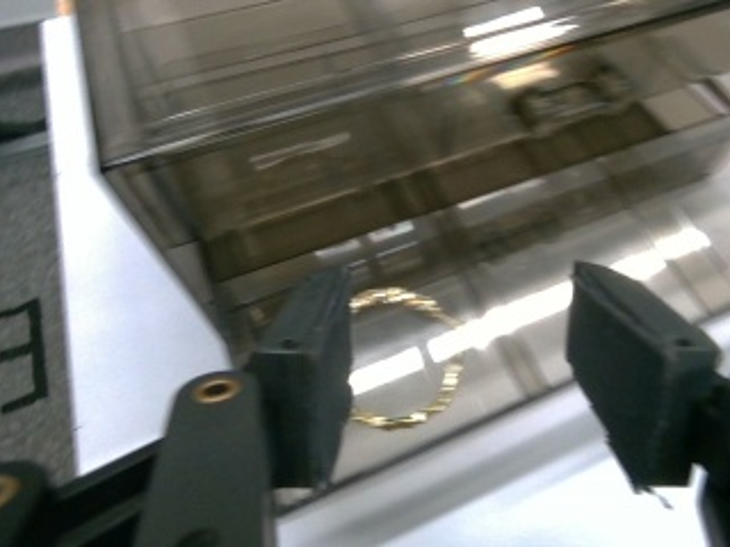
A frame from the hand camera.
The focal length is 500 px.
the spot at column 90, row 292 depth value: 0.21 meters
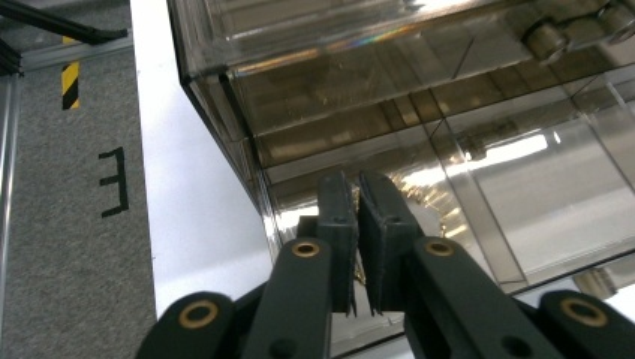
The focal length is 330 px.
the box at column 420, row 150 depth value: 0.18 meters
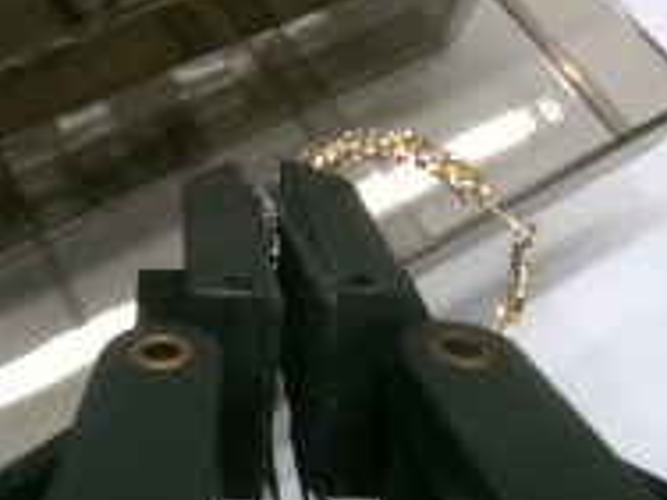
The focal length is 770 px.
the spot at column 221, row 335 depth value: 0.08 meters
